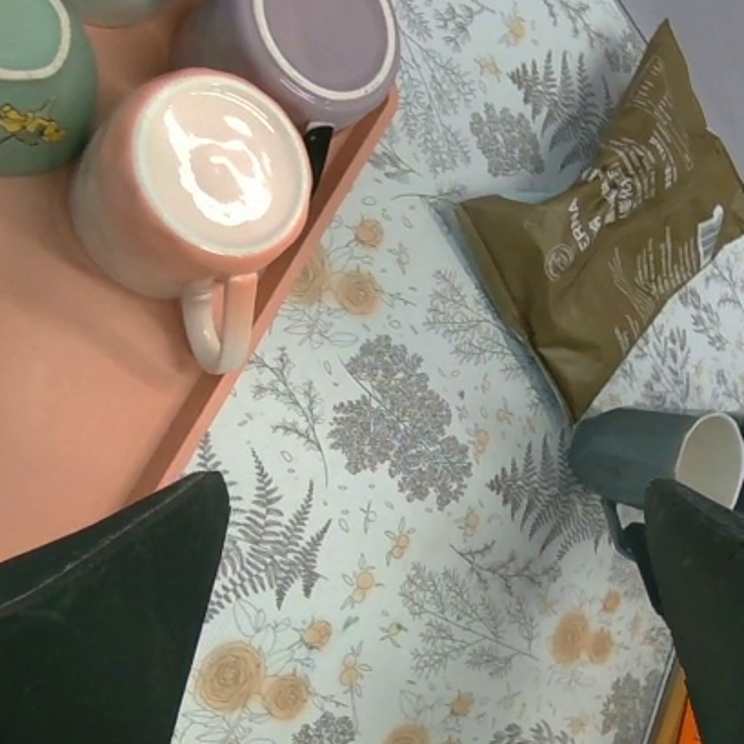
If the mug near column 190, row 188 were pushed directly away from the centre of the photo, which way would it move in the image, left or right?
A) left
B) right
A)
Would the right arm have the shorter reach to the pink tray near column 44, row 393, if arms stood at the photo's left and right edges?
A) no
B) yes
A)
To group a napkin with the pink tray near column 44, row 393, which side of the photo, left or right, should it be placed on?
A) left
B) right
A)
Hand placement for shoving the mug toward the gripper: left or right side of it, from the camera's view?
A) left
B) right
A)
